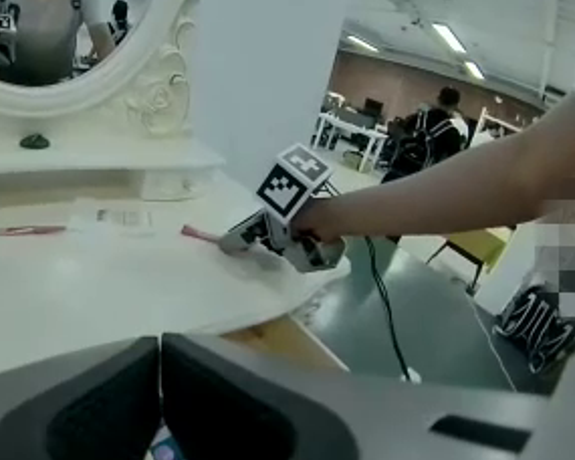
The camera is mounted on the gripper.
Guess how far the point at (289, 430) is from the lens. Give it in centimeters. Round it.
approx. 7 centimeters
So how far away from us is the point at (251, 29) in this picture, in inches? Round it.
approx. 26 inches
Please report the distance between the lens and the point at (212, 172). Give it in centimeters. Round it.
approx. 63 centimeters
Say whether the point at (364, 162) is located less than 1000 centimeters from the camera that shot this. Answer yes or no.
yes
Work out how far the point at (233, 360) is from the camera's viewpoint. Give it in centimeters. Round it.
approx. 9 centimeters
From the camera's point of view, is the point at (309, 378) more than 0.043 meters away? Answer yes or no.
yes
